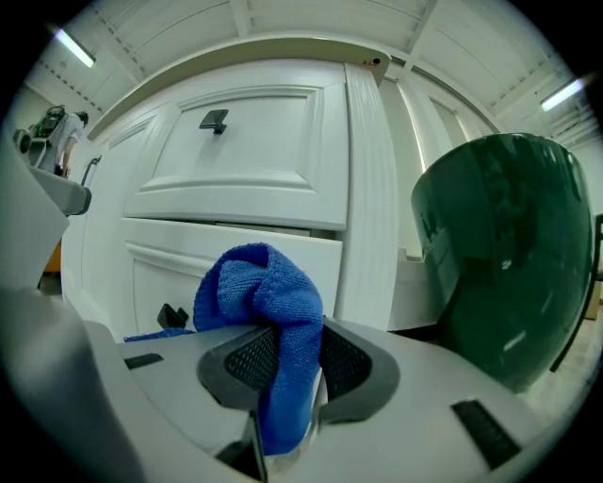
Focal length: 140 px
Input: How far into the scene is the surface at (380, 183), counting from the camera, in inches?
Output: approximately 4.9 in
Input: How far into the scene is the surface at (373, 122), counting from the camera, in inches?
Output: approximately 5.1 in
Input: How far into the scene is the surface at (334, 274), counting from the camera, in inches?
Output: approximately 4.7 in
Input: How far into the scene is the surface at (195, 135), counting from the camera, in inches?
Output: approximately 5.2 in
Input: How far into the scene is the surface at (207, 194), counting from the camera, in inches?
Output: approximately 4.8 in
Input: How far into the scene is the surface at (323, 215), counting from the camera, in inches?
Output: approximately 4.8 in
